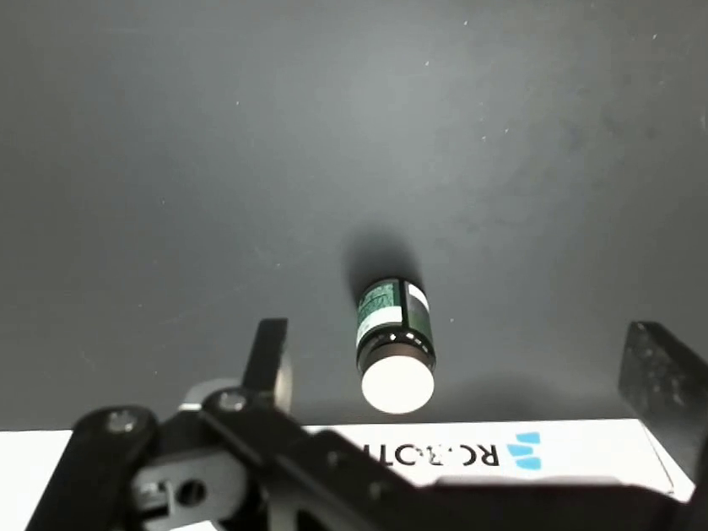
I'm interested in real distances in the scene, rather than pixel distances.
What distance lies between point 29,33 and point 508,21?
0.36m

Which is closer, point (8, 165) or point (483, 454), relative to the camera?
point (8, 165)

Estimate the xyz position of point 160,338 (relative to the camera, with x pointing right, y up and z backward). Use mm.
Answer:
(-189, -72, -601)

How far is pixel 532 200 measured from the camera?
52.3cm

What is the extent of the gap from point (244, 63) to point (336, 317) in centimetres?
24.1

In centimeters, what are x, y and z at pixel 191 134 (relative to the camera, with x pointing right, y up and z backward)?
(-13.2, 10.6, -50.2)

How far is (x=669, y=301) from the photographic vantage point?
0.57 m

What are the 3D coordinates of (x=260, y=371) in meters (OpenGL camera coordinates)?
(-0.019, -0.022, -0.128)

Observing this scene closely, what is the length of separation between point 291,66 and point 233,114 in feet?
0.20

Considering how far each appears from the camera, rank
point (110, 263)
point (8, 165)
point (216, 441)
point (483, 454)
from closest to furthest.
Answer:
point (216, 441) < point (8, 165) < point (110, 263) < point (483, 454)

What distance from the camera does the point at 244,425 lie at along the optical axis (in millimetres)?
107

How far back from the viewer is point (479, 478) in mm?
580

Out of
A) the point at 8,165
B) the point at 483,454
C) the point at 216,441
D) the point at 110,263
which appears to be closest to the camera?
the point at 216,441

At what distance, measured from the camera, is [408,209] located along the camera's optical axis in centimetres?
53.0

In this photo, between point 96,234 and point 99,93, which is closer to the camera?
point 99,93

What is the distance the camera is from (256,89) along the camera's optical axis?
0.48 m

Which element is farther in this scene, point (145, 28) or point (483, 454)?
point (483, 454)

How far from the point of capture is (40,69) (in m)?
0.48

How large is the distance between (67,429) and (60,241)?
0.23 metres

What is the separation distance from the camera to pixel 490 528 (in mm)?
80

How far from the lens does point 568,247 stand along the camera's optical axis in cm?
54.3

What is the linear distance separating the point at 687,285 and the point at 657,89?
18.6 cm

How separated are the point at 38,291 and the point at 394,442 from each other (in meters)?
0.37
